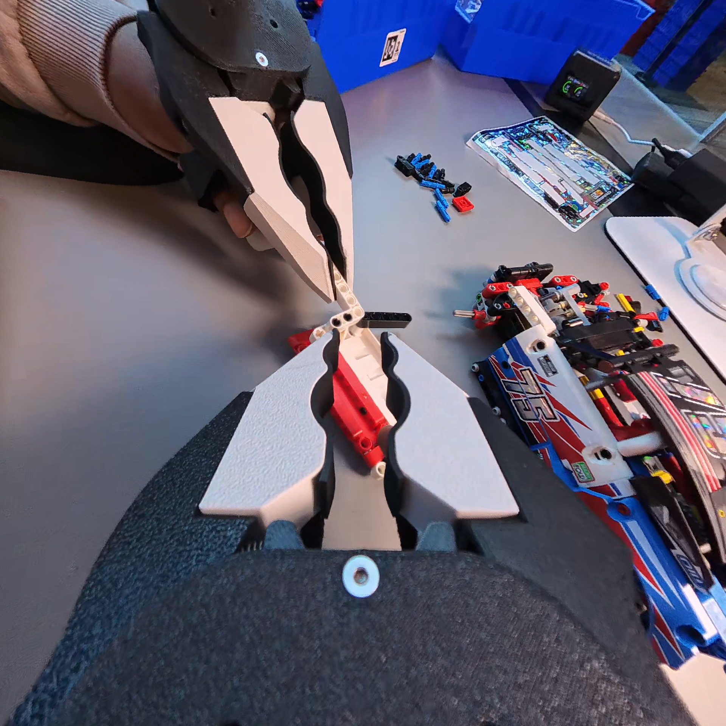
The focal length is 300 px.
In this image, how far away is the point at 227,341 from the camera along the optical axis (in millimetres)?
185

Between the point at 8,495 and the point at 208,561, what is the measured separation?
0.148 m

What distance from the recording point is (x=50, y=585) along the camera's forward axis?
12.2 cm

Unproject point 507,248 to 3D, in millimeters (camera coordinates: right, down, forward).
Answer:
(135, -107, 286)

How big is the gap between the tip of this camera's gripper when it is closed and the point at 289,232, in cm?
6.2

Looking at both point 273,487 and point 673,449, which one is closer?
point 273,487

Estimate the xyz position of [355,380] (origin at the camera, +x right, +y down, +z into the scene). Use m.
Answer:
(-0.004, 0.010, 0.181)

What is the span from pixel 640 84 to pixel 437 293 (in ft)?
16.034

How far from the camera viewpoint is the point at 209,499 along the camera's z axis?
0.065 meters

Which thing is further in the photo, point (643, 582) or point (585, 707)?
point (643, 582)

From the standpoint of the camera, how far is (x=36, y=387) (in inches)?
5.98

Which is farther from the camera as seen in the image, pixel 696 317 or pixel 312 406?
pixel 696 317

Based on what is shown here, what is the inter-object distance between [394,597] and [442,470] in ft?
0.098

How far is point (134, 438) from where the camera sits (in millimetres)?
151

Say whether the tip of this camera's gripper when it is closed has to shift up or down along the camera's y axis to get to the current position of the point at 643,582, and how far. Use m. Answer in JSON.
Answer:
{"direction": "down", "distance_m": 0.111}

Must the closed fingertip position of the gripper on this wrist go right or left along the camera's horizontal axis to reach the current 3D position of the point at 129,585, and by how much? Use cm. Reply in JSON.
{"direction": "left", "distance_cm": 4.0}

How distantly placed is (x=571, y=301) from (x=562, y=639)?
22.7cm

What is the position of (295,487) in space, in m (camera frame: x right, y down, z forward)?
(-0.015, 0.027, 0.067)

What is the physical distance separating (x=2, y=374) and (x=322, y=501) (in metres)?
0.188

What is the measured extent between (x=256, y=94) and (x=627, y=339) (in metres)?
0.250

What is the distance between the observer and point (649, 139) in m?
2.364

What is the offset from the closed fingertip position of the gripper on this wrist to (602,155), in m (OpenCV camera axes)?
(0.334, -0.275, 0.273)

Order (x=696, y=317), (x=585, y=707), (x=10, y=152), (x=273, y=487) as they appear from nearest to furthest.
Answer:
(x=585, y=707), (x=273, y=487), (x=10, y=152), (x=696, y=317)

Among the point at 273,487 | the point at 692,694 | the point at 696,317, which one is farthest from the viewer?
the point at 696,317

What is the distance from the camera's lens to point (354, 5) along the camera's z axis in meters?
0.274

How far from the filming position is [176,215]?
219 mm

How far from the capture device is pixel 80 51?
0.156 metres
